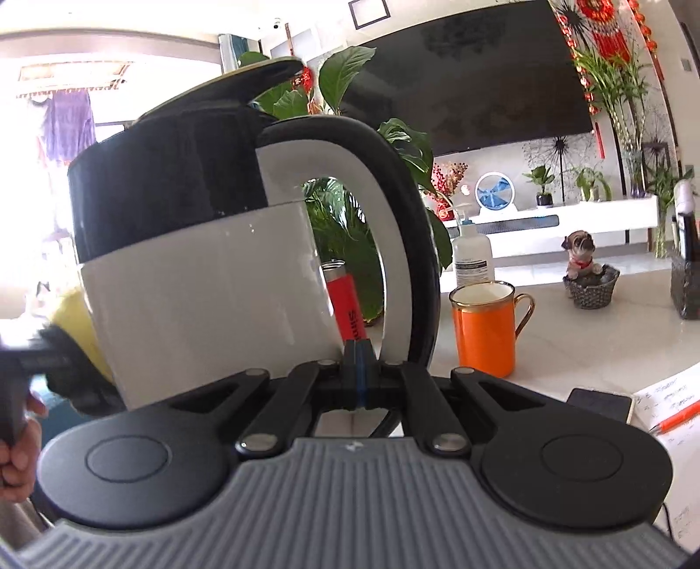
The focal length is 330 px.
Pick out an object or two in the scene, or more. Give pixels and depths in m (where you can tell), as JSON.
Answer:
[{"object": "white electric kettle", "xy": [209, 284], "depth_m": 0.105}, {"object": "phone", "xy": [600, 405], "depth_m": 0.240}, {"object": "red tumbler", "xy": [345, 301], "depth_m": 0.392}, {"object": "orange mug", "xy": [485, 328], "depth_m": 0.347}, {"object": "pen", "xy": [676, 418]}, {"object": "pump bottle", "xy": [470, 258], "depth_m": 0.546}]

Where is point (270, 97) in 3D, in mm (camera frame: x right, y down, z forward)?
(-133, -273, 444)

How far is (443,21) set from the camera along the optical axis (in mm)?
1729

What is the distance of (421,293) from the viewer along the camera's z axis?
0.12 metres

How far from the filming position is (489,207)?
1875mm

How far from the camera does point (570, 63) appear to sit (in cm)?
140.6

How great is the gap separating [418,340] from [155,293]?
9.9cm

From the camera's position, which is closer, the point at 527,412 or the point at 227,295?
the point at 527,412

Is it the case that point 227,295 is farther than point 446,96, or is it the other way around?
point 446,96

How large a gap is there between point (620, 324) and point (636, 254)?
1.85 metres

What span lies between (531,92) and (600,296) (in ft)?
5.96

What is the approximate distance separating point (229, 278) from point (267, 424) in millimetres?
60

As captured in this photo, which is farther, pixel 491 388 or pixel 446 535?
pixel 491 388

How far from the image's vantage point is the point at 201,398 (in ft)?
0.24

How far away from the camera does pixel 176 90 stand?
2644mm

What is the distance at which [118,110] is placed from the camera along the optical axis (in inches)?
87.44

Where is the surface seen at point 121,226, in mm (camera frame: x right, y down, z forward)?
(-85, -17, 96)

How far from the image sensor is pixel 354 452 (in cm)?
5.4
